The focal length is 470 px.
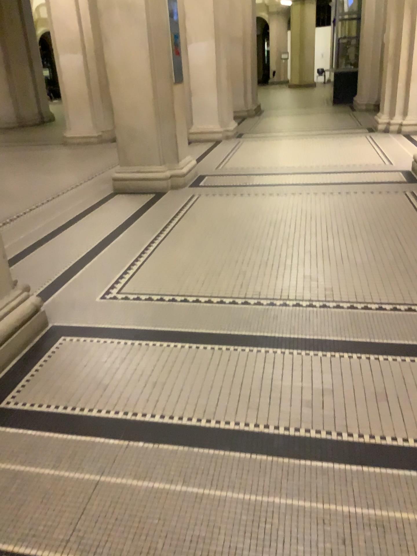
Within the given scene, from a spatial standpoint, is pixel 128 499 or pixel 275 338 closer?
pixel 128 499

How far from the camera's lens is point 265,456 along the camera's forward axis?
1717mm

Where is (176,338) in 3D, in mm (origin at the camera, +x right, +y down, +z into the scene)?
(-170, 359, 2500)

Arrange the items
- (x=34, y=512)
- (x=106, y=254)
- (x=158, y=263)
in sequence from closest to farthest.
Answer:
(x=34, y=512), (x=158, y=263), (x=106, y=254)

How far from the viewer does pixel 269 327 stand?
254 cm

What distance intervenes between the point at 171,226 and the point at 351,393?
8.61 ft

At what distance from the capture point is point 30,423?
195cm

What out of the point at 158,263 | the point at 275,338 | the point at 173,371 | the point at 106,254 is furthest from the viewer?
the point at 106,254

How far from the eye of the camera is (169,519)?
1.49 m

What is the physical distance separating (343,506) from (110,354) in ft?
4.41

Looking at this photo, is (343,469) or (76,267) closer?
(343,469)

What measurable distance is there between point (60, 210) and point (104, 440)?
3576 mm

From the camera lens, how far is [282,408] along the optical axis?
1.94 metres

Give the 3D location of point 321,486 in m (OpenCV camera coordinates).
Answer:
(0.39, 0.73, 1.58)

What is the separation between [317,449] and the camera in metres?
1.73

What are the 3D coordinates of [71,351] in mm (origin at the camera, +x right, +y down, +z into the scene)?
(-712, 419, 2441)

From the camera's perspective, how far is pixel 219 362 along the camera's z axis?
2.28m

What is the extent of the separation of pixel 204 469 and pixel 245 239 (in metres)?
2.40

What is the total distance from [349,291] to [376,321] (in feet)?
1.28

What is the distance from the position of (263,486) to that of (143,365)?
2.99 feet

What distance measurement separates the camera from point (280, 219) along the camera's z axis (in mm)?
4266

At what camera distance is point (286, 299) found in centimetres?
283
